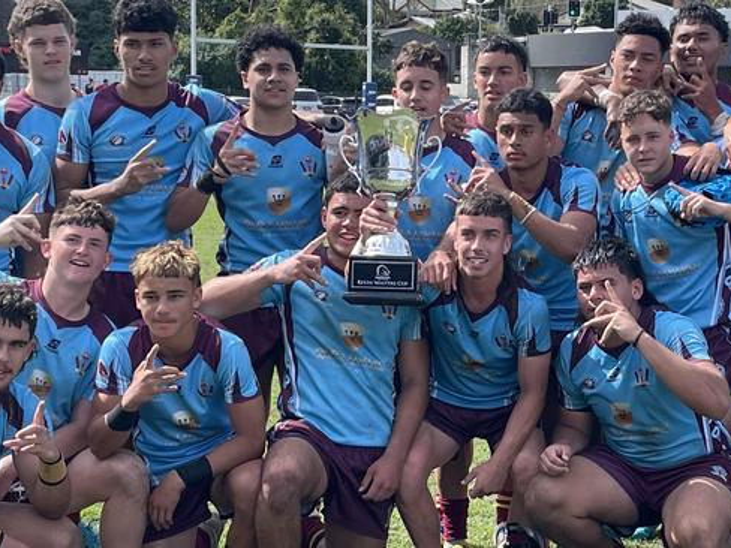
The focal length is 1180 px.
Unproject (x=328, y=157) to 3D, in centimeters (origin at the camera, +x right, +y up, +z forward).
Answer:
(-17, 55, 555)

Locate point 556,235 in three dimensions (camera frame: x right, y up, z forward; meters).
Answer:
(0.82, 0.16, 5.05)

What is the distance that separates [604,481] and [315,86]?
44.7 meters

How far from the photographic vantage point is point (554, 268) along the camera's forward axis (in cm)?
538

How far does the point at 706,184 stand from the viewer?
4975mm

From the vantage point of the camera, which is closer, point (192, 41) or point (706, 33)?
point (706, 33)

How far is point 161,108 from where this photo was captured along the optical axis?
5676mm

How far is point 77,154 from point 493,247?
209 cm

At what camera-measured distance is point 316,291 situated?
16.5 feet

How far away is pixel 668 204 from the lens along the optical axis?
4972mm

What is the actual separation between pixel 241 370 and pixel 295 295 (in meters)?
0.49

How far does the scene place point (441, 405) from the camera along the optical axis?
5.17m

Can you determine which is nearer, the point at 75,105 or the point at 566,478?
the point at 566,478

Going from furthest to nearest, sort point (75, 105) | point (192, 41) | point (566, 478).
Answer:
point (192, 41)
point (75, 105)
point (566, 478)

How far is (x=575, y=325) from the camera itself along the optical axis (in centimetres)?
536

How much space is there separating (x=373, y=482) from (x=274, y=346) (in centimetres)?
99

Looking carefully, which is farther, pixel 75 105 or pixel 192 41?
pixel 192 41

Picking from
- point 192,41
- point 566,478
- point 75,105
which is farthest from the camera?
point 192,41

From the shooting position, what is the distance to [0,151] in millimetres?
5469

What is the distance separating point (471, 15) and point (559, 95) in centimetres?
6603

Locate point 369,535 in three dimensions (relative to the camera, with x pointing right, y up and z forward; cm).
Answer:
(2, -107, 483)

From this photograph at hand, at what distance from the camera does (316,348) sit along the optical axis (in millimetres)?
5008

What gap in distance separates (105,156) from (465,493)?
234cm
